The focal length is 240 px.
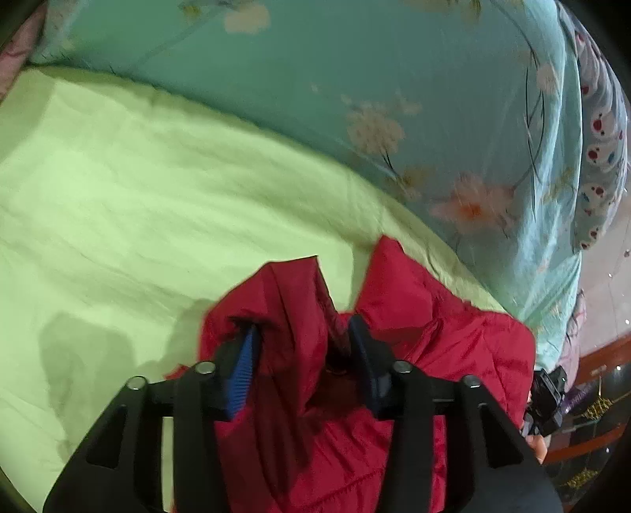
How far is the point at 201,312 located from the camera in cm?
15.9

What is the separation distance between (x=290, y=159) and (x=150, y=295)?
155 millimetres

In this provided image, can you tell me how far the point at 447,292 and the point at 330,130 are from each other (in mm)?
264

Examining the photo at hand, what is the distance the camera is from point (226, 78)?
0.149m

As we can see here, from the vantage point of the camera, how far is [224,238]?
0.588ft

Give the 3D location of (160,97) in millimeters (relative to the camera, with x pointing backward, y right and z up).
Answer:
(-155, -129, 145)

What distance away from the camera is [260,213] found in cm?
19.9

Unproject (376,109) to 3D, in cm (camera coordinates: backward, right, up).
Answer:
(-16.1, 5.8, 11.8)

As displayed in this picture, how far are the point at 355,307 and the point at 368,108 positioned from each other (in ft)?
0.586

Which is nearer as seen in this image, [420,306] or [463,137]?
[463,137]

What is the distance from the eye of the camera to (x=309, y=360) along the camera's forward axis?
0.104m

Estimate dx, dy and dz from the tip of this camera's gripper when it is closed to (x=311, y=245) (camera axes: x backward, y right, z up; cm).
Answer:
(-8.9, 0.8, 4.7)

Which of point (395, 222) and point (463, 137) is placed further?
point (395, 222)

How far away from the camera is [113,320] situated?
0.411 ft

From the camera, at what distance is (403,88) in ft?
0.451

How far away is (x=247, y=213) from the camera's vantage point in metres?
0.193

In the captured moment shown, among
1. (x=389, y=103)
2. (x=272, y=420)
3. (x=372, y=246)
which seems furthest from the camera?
(x=372, y=246)

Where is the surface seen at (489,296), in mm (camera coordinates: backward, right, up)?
(-380, 372, -77)

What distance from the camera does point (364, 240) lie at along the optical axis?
0.806 feet

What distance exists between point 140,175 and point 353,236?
0.203m

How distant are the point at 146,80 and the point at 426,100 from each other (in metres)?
0.242

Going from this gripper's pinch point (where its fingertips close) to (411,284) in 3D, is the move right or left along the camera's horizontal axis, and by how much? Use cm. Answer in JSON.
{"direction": "right", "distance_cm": 10.9}

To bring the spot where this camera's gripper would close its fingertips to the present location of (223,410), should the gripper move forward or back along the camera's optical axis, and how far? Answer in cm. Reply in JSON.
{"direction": "back", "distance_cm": 6.9}

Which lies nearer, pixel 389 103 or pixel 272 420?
pixel 272 420

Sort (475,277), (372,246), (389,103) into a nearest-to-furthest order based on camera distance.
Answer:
(389,103) → (372,246) → (475,277)

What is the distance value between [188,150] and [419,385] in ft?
0.697

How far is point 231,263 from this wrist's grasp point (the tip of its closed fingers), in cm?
7.9
